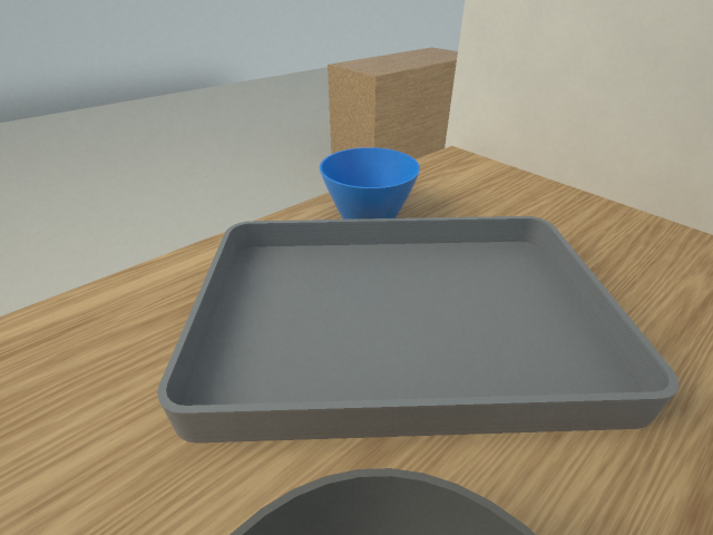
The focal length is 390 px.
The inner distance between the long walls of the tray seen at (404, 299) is 7.1 inches.
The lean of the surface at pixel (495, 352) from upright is 90 deg.
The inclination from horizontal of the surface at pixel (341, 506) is 68 deg.
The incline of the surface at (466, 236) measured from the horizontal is 88 deg.
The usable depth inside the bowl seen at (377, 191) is 1.9 inches.
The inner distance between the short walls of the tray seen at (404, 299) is 10.9 inches.
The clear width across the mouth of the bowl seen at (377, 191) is 3.7 inches.
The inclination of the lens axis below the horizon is 37 deg.
